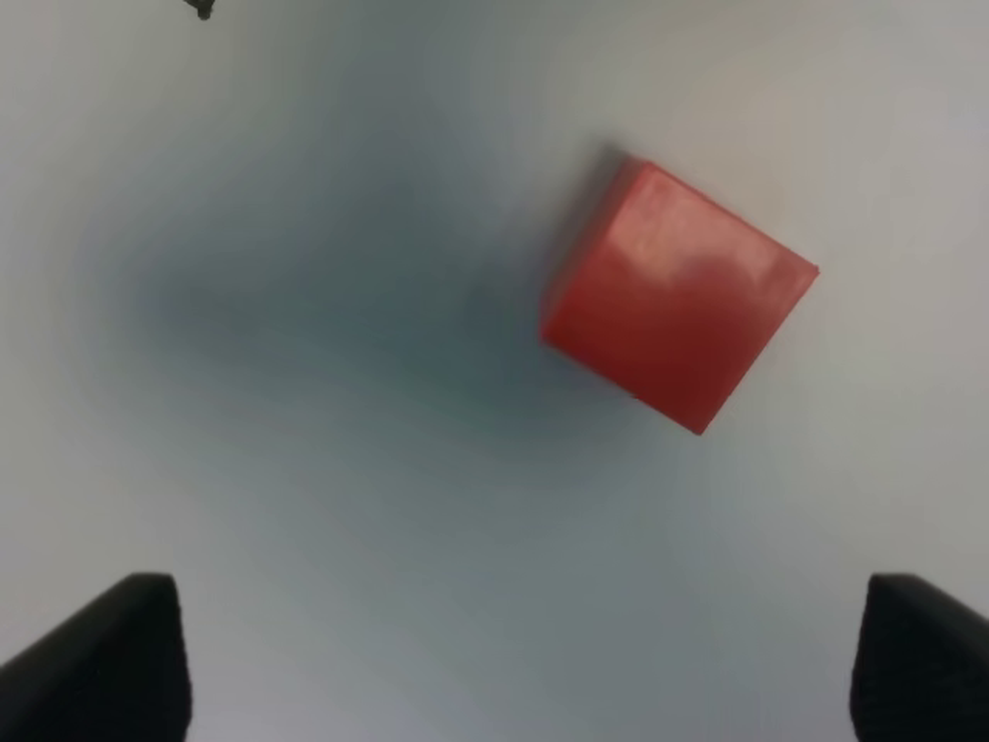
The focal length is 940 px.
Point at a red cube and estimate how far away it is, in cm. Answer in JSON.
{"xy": [679, 296], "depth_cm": 18.1}
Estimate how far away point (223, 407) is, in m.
0.224
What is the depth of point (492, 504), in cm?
22.6
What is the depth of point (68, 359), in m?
0.223
